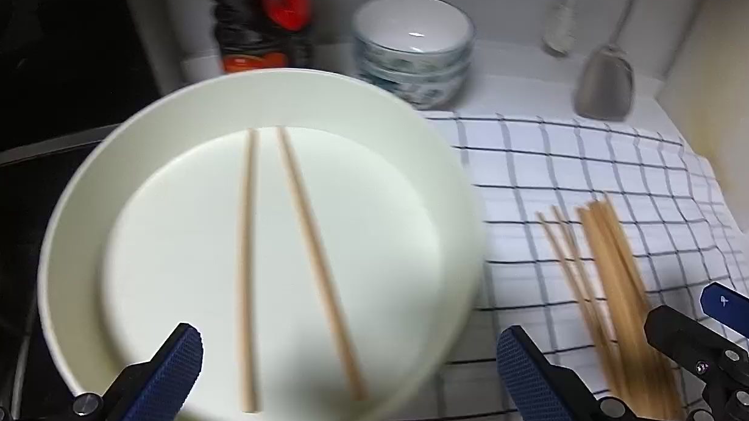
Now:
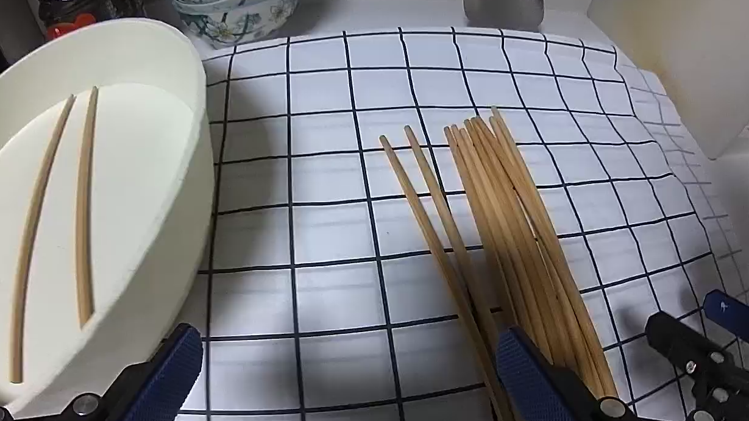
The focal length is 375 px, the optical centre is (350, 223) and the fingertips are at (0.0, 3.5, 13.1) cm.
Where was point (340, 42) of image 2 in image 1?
[498, 124]
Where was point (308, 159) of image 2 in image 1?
[488, 225]
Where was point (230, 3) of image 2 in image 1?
[422, 78]
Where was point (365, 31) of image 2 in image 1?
[514, 116]
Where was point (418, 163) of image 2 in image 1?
[563, 235]
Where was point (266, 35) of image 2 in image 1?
[437, 106]
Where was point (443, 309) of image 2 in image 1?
[586, 341]
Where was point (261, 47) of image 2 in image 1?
[436, 117]
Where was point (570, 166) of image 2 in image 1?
[652, 240]
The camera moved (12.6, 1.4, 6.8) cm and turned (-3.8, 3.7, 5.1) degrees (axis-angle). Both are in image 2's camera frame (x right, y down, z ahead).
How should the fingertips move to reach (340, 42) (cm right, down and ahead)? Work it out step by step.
Match in image 1: (498, 124)
Lens distortion: too large to triangulate
Depth: about 28.1 cm
Right of the camera: about -0.8 cm
Down from the camera: about -14.8 cm
Offset = (right, down, depth) - fingertips = (-0.8, -14.8, 28.1) - (0.0, 3.5, 13.1) = (-0.8, -18.3, 15.0) cm
Between the fingers? no
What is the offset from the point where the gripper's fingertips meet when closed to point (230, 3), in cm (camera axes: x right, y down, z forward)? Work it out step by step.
Match in image 1: (422, 78)
Lens distortion: too large to triangulate
Depth: about 24.6 cm
Right of the camera: about -9.4 cm
Down from the camera: about -17.2 cm
Offset = (right, down, depth) - fingertips = (-9.4, -17.2, 24.6) - (0.0, 3.5, 13.1) = (-9.4, -20.7, 11.5) cm
Between the fingers? no
